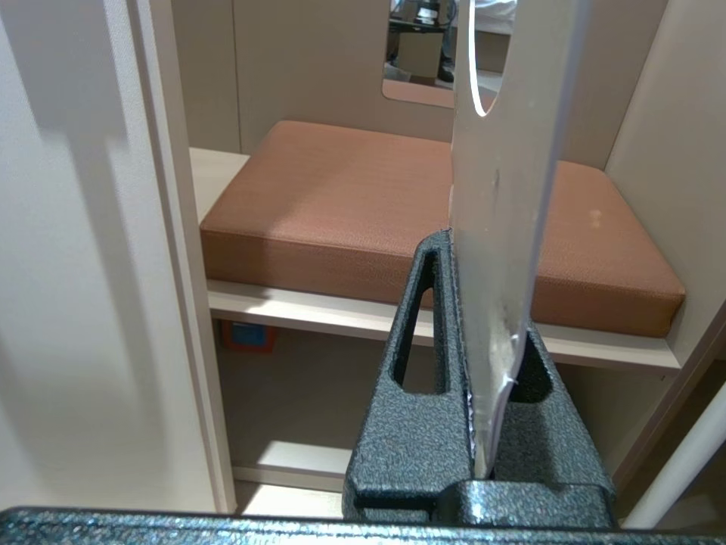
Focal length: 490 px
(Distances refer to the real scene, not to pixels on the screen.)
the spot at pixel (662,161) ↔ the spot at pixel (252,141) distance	794 mm.
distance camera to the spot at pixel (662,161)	772 mm.
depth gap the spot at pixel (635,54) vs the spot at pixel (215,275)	153 mm.
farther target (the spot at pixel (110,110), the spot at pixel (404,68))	The spot at pixel (404,68).
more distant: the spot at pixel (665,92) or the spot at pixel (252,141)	The spot at pixel (252,141).
